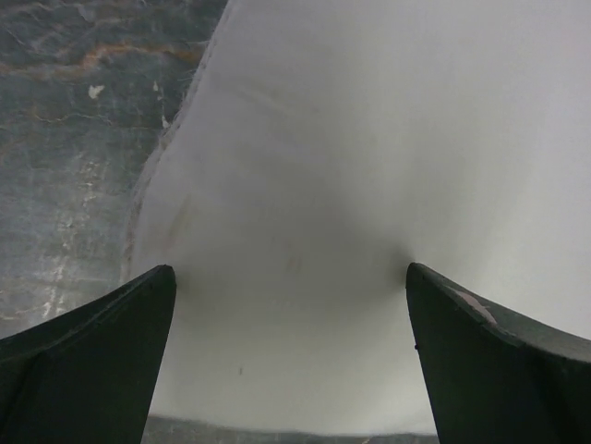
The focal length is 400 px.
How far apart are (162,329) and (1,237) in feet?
0.64

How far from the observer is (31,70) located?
24.9 cm

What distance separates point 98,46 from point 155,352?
0.727ft

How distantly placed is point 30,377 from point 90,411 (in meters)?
0.03

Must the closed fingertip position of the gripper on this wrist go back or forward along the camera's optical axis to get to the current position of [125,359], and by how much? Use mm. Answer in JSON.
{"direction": "back", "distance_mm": 45}

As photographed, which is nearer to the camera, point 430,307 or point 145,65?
point 430,307

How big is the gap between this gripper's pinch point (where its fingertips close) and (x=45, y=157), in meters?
0.20

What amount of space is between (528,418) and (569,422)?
11 millimetres

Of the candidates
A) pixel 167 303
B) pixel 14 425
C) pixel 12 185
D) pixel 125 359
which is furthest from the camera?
pixel 12 185

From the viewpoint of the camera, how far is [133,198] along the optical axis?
280 millimetres

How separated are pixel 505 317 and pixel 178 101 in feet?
0.83

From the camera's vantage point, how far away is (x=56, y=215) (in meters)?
0.27

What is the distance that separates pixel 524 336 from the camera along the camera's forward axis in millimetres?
81

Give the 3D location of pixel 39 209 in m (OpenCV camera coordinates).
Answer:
(-0.170, -0.008, 0.262)

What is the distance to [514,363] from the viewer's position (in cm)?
7.5

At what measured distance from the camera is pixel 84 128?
10.38 inches

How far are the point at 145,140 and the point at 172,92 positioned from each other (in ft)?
0.13

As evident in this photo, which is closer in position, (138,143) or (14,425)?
(14,425)

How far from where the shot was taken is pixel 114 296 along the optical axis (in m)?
0.11

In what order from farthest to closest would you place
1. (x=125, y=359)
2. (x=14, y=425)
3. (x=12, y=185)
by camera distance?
1. (x=12, y=185)
2. (x=125, y=359)
3. (x=14, y=425)

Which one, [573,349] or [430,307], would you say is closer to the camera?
[573,349]

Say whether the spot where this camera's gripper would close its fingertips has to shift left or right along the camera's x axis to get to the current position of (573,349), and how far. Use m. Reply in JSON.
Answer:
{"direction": "right", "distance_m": 0.054}

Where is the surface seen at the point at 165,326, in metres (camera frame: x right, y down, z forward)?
(-0.045, 0.036, 0.136)

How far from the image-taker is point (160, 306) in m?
0.13

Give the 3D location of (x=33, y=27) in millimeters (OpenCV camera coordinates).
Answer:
(-163, -121, 246)

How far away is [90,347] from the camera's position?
0.09 m

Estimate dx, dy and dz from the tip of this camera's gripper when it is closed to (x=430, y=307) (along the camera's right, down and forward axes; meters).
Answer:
(0.044, 0.007, -0.028)
